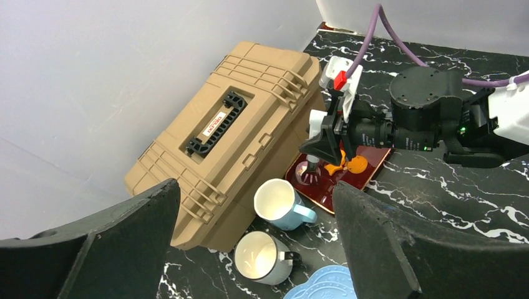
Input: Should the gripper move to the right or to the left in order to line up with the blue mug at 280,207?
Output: right
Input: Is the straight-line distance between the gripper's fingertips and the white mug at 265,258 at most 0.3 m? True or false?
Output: False.
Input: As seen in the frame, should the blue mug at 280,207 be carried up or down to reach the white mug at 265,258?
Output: down
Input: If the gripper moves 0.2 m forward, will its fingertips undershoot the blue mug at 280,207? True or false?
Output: False.
